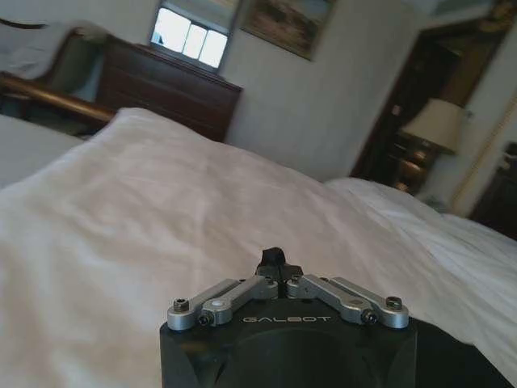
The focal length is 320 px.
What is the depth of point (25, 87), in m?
1.245
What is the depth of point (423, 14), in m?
3.288
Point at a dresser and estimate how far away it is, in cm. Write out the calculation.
Position in the image: (142, 77)
Opposite edges: (102, 69), (234, 109)
Apparent span = sqrt((234 - 102)**2 + (109 - 69)**2) = 138 px
True span ~ 110.7 cm
Distance from the camera = focal length * true span / apparent span = 320 * 110.7 / 138 = 256.7 cm
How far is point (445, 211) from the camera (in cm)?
216.2
